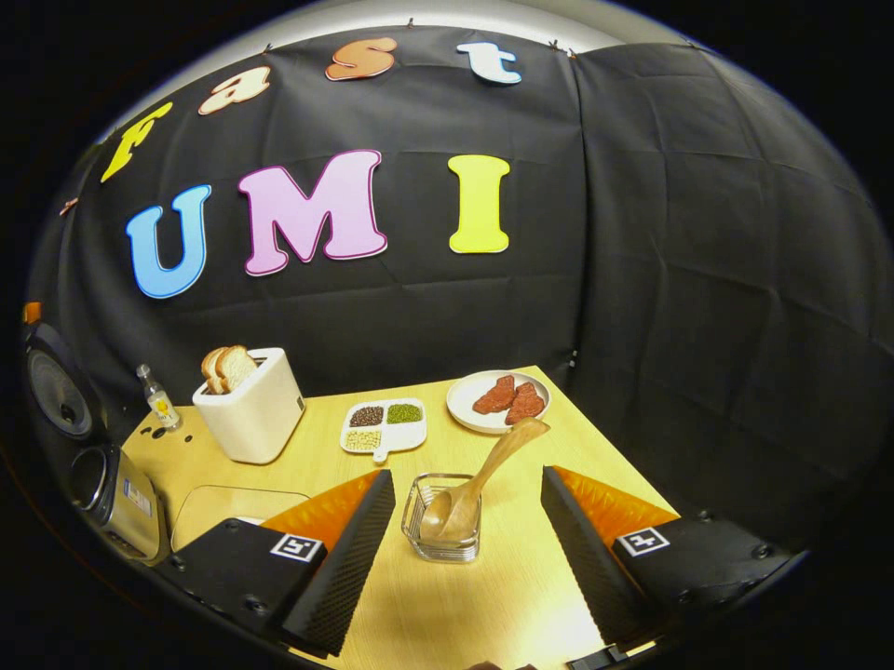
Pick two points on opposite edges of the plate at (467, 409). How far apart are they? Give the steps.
Actual size ≈ 19.4 cm
Edge pixels: (447, 402), (548, 402)
Apparent size = 548 − 447 = 101 px
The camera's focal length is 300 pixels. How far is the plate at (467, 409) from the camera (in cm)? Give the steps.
Distance = focal length × actual size / apparent size = 300 × 19.4 / 101 = 57.6 cm
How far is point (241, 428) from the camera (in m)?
0.361
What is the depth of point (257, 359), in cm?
47.0
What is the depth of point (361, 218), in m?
0.619
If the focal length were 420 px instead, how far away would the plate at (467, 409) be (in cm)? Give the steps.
Distance = focal length × actual size / apparent size = 420 × 19.4 / 101 = 80.7 cm
